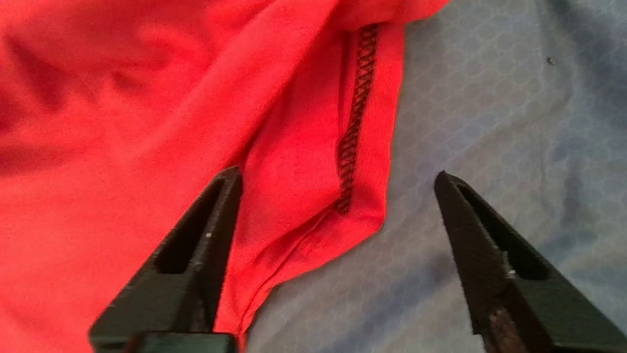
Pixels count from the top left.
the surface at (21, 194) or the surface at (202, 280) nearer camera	the surface at (202, 280)
